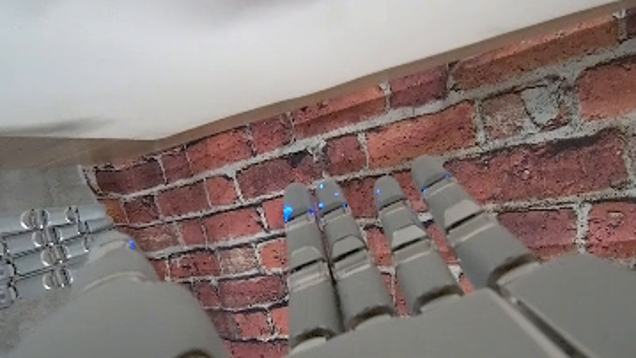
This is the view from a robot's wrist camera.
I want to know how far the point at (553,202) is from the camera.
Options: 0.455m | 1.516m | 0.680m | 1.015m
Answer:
0.455m
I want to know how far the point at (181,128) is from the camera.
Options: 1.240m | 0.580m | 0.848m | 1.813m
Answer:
0.580m
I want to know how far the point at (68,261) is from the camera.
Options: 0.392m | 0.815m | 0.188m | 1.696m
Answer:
0.392m
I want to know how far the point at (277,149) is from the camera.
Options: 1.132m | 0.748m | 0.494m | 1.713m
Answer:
0.748m
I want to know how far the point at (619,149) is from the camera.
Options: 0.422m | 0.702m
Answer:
0.422m
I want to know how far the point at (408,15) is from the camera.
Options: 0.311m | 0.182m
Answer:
0.311m
